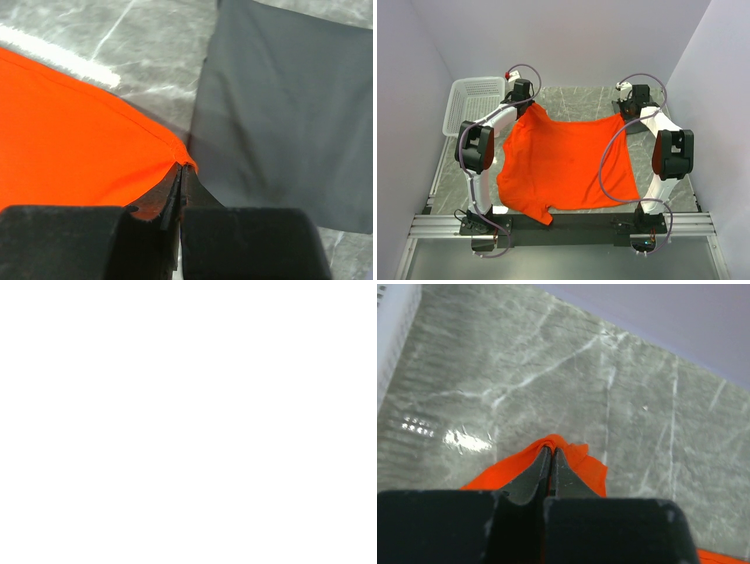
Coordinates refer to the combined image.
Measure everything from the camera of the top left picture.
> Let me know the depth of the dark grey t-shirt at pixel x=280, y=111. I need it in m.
I'd say 0.218 m.
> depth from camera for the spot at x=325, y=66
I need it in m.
0.220 m, roughly.
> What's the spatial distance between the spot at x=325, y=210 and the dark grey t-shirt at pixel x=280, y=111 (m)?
They're about 0.117 m apart.
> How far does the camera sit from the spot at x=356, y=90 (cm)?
Approximately 22.4 cm.
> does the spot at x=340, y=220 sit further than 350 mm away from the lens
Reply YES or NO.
NO.
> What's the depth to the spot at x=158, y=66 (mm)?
221 mm, roughly.
